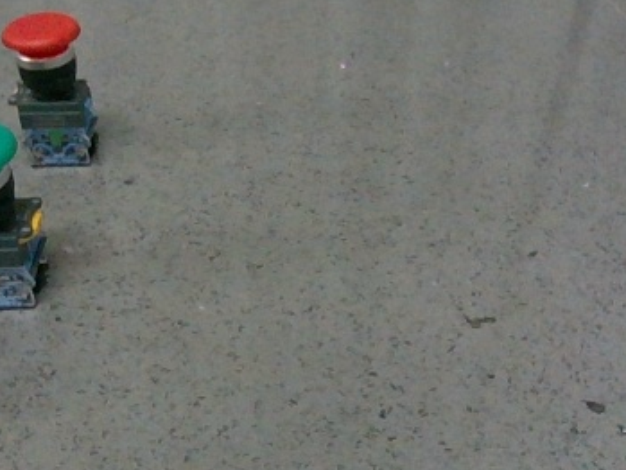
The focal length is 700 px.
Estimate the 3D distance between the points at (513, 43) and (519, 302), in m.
0.270
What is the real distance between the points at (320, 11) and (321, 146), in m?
0.200
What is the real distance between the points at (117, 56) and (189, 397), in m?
0.291
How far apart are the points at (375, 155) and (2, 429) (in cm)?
23.6
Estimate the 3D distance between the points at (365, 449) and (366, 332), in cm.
5.3
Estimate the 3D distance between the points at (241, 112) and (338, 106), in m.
0.061
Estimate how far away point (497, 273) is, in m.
0.320
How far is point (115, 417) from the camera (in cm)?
25.7
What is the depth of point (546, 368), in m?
0.276
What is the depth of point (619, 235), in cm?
34.2
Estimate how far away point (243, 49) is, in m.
0.507
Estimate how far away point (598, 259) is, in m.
0.328
